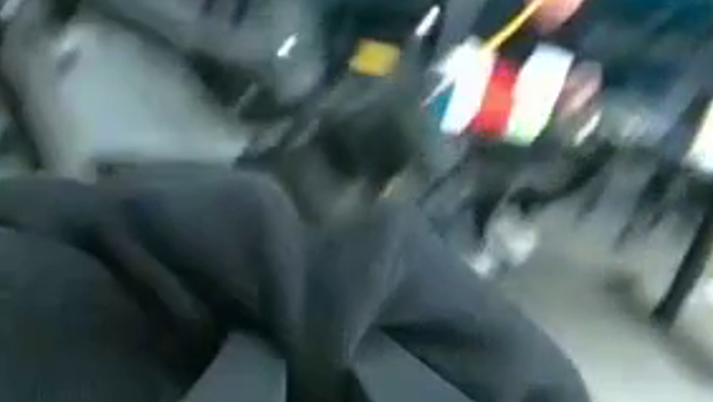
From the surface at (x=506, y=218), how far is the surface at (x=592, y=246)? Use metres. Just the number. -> 0.709
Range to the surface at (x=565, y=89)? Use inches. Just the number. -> 104.7
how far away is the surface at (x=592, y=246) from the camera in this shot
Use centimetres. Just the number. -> 395.0
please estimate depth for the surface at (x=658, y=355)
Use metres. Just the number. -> 3.160
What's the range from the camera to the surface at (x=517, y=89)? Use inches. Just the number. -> 100.6
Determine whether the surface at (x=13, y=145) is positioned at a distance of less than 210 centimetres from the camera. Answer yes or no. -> yes
